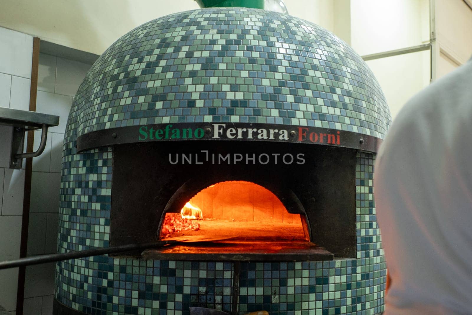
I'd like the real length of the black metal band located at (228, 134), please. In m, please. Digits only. 1.07
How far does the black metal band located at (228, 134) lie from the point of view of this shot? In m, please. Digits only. 2.13
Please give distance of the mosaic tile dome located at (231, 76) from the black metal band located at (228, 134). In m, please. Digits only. 0.23
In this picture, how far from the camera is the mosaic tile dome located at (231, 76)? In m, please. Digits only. 2.21
